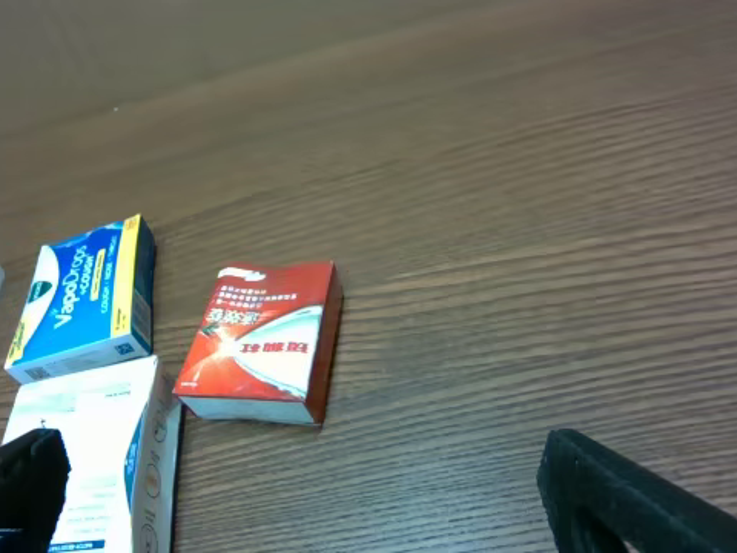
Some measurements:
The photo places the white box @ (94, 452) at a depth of 22.6 cm.
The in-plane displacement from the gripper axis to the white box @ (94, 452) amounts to 9.3 cm to the left and 9.7 cm down.
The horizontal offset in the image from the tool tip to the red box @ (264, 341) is 1.7 cm to the left.
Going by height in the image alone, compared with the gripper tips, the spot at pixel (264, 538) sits lower.
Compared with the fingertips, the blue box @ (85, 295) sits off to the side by 13.5 cm to the left.
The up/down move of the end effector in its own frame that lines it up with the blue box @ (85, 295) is 7.2 cm down.
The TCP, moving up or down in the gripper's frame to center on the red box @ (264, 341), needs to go 6.6 cm down.
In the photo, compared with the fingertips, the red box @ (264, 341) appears higher.
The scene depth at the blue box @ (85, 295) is 31.5 cm.
